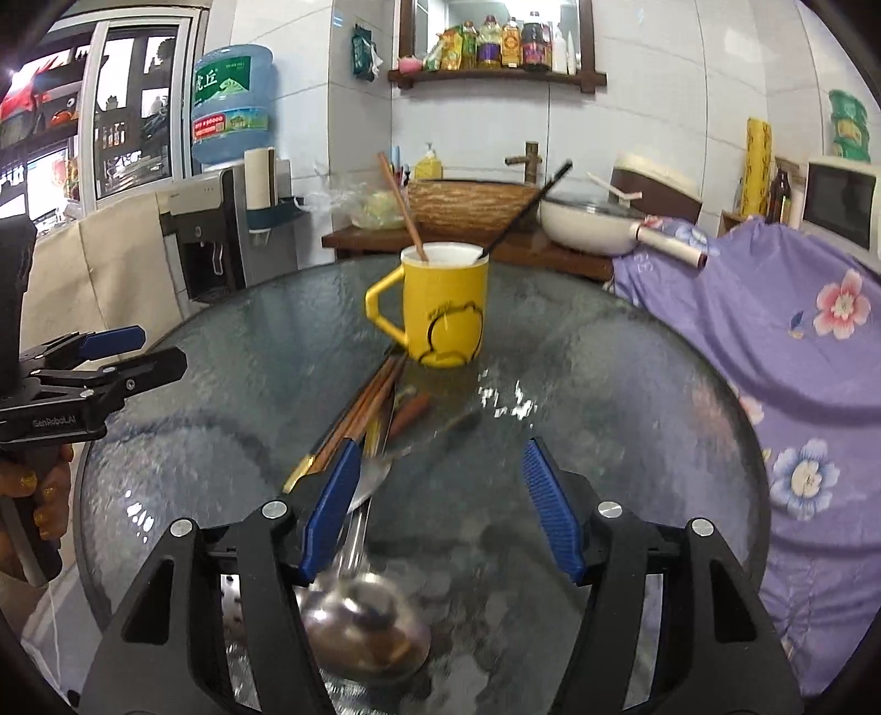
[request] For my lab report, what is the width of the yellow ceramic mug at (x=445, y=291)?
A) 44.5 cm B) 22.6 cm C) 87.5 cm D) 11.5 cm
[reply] D
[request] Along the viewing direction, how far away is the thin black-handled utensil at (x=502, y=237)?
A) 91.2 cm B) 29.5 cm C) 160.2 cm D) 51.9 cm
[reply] B
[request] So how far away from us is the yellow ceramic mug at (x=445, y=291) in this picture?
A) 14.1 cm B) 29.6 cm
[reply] B
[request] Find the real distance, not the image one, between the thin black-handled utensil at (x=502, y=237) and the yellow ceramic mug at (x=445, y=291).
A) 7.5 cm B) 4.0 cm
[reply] A
